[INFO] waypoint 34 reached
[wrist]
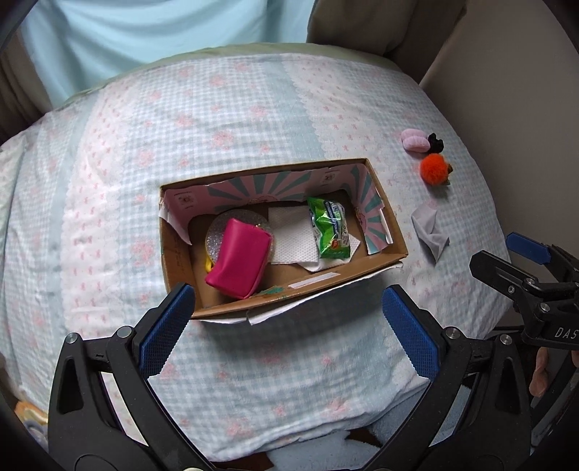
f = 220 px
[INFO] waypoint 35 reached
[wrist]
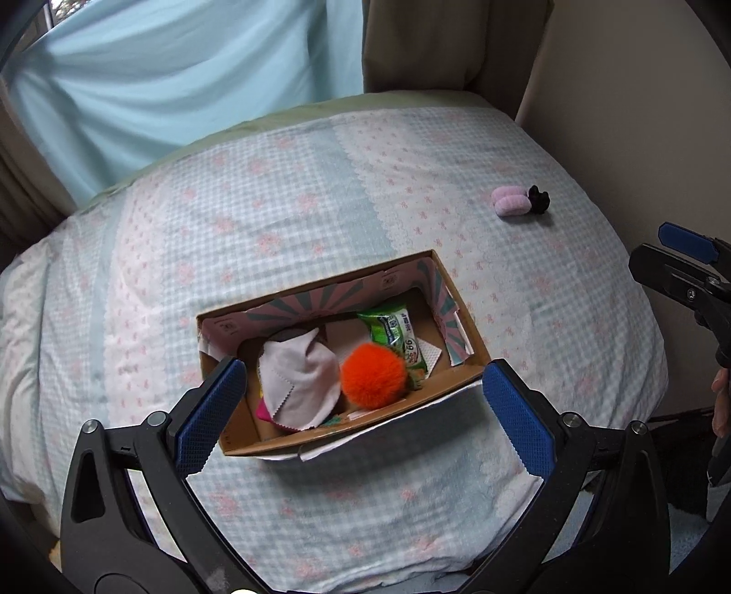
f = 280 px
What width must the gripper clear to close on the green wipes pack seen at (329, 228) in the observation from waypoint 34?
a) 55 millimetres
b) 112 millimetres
a

